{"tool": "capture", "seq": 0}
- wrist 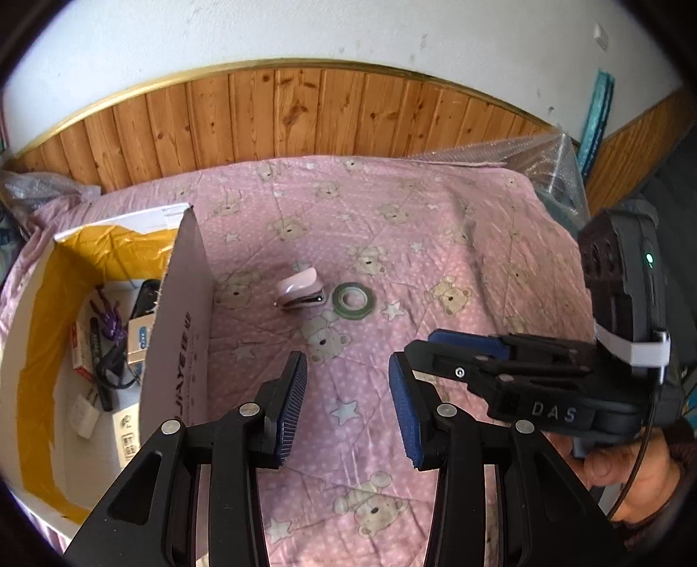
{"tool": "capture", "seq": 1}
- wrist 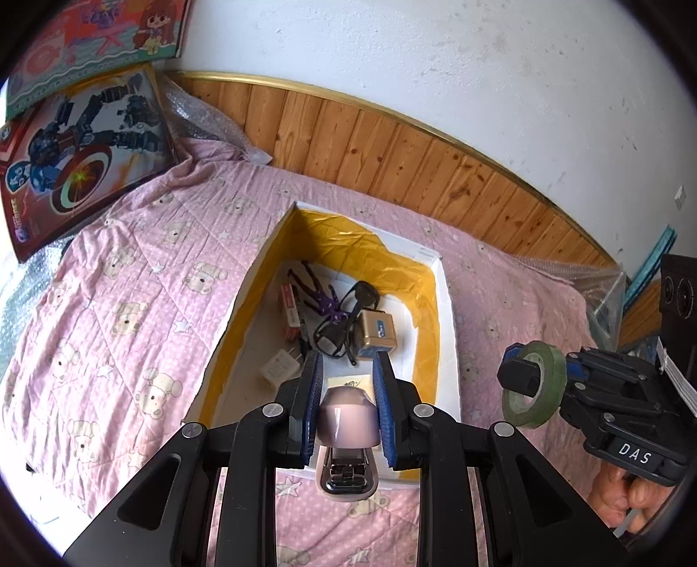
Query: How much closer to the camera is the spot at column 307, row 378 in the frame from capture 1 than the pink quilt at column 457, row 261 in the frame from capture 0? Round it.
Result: 28 centimeters.
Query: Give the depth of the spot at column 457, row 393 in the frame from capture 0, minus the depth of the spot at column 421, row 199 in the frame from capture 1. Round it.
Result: -41 centimeters.
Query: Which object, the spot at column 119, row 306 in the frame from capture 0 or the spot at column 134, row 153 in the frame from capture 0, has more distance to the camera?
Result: The spot at column 134, row 153 in the frame from capture 0.
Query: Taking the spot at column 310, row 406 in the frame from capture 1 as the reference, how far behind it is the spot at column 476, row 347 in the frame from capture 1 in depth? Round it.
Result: About 36 centimeters.
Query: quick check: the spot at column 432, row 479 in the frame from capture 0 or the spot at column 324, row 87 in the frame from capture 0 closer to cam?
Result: The spot at column 432, row 479 in the frame from capture 0.
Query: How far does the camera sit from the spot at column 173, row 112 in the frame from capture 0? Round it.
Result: About 38 centimeters.
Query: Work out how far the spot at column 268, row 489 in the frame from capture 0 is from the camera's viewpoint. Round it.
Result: About 18 centimeters.
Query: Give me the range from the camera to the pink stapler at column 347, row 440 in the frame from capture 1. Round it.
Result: About 8 centimeters.
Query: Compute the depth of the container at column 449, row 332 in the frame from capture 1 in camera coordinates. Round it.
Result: About 29 centimeters.
